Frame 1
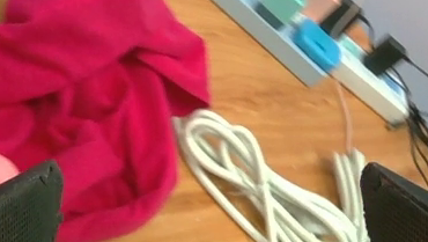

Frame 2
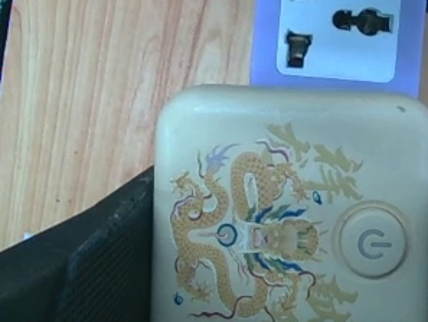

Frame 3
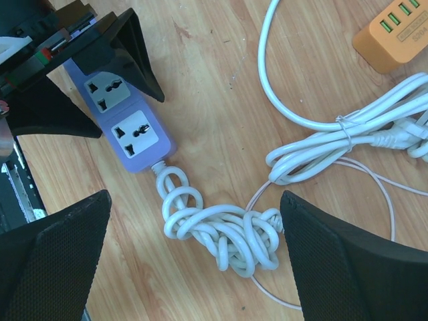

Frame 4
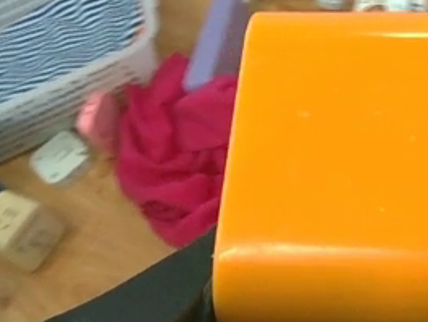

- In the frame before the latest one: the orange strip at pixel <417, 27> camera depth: 254 mm
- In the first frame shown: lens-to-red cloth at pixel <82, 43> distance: 305 mm
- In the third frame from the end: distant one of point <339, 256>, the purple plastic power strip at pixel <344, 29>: The purple plastic power strip at pixel <344, 29>
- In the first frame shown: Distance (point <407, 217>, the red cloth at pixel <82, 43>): 240 mm
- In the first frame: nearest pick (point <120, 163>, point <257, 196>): Point <120, 163>
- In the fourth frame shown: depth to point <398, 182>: 89 mm
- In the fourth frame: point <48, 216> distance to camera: 775 mm
